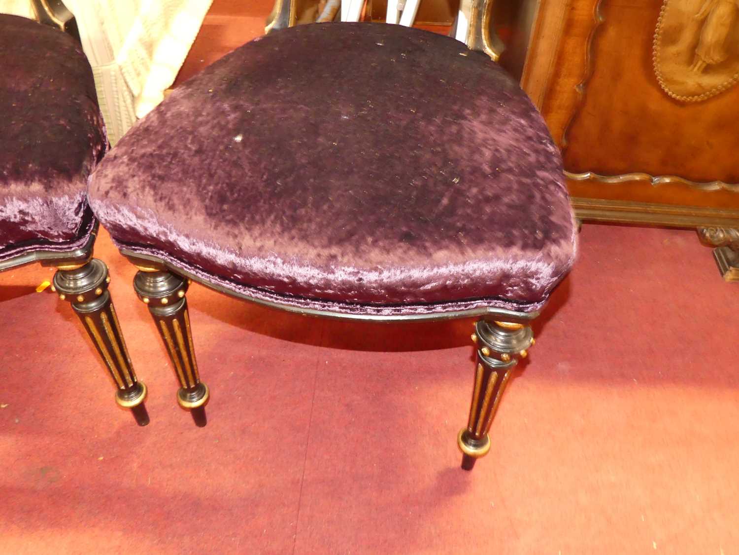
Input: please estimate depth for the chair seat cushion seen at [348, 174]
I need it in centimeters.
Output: 92.5
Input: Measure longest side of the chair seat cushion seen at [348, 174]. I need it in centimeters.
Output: 46.0
